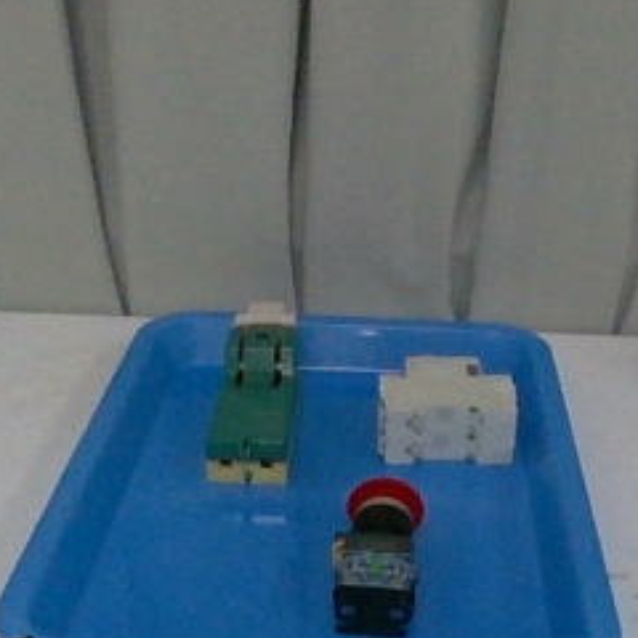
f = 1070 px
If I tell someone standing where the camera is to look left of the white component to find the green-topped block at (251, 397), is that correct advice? yes
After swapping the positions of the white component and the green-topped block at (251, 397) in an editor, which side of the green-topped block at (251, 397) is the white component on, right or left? left
